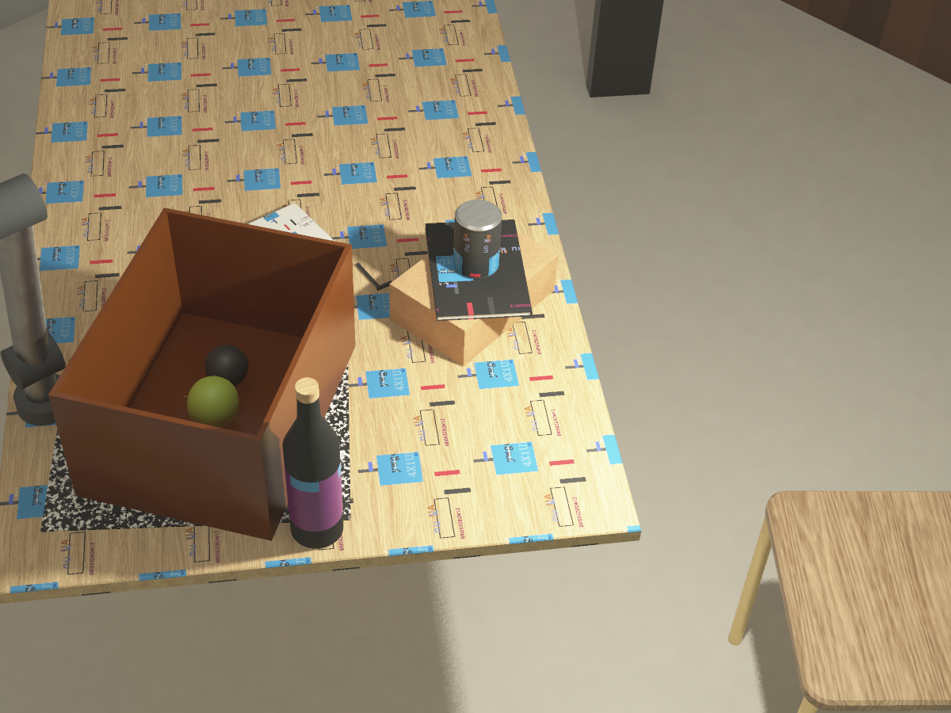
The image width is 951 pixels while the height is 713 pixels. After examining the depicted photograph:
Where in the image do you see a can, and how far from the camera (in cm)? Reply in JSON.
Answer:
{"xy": [477, 238], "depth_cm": 222.1}

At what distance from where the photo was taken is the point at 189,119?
2695 millimetres

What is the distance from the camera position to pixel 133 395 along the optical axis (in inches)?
86.39

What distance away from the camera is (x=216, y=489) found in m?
1.974

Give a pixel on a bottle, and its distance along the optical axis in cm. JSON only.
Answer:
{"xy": [313, 472], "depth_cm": 190.0}

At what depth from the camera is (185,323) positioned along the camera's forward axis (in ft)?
7.602

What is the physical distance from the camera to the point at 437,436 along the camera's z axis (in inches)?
85.81

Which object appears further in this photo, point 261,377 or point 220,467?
point 261,377

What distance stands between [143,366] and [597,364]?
1.475 m

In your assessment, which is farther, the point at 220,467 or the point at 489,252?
the point at 489,252

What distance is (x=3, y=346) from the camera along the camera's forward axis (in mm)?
3412

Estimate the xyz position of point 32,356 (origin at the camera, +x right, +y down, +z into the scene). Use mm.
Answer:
(-640, 1, 2064)

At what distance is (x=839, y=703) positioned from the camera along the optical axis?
2.314 metres

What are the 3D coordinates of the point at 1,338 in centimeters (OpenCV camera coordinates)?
(-114.0, -4.3, 343.0)

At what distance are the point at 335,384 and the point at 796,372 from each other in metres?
1.580

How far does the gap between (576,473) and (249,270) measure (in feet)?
1.959

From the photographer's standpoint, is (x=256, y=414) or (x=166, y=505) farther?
(x=256, y=414)

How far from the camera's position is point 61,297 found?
7.729ft

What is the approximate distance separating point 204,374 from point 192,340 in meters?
0.078
